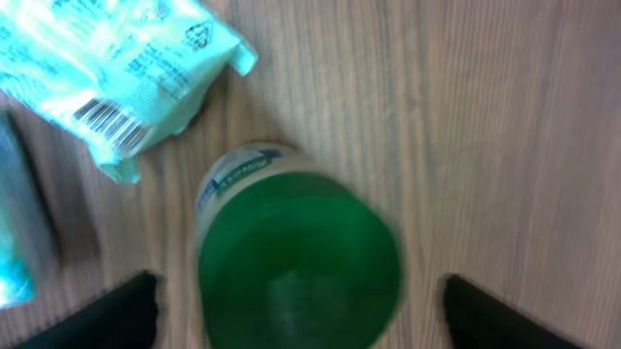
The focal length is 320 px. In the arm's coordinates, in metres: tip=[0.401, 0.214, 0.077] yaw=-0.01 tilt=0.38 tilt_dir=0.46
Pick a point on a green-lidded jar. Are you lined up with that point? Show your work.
Green-lidded jar: at (301, 267)
Spot straight below the gripper: (307, 288)
Gap right in the picture ~ -0.003 m
Gap up in the picture ~ 0.010 m
Picture right, in the arm's axes = (cos(yaw), sin(yaw)) = (cos(-0.01), sin(-0.01)) = (1.000, -0.010)
Picture up, in the arm's axes = (-sin(yaw), cos(yaw)) = (0.010, 1.000)
Move = gap right * picture right + gap up * picture up = -0.003 * (1.000, -0.010) + 0.010 * (0.010, 1.000) = (-0.003, 0.010) m
New position = tip + move = (0.401, 0.214) + (-0.003, 0.010) = (0.398, 0.224) m
Distance to move = sqrt((-0.003)**2 + 0.010**2) = 0.010 m
Lined up (within 0.02 m)? 0.010 < 0.02, so yes
